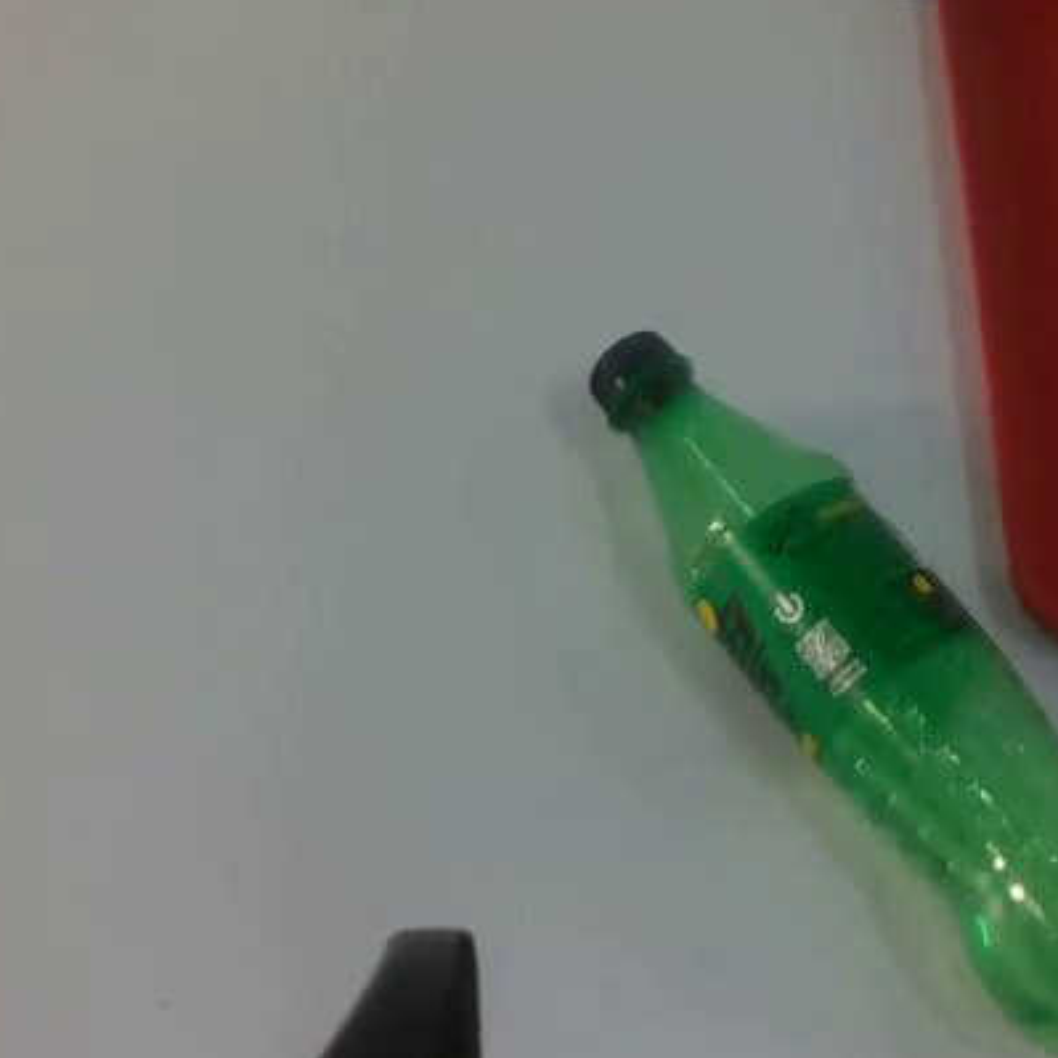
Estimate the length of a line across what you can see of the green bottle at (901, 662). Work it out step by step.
Real size ≈ 5.4 cm
Edges: (802, 739), (963, 614)
Size in the image = √((963 - 802)² + (739 - 614)²) = 204 px
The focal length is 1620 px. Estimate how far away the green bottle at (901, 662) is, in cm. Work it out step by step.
Depth = focal length · real size / size in the image = 1620 · 5.4 / 204 = 42.9 cm
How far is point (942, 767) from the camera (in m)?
0.42
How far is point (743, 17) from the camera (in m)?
0.65
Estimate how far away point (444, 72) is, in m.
0.61
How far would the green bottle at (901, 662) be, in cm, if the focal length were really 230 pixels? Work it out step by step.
Depth = focal length · real size / size in the image = 230 · 5.4 / 204 = 6.1 cm
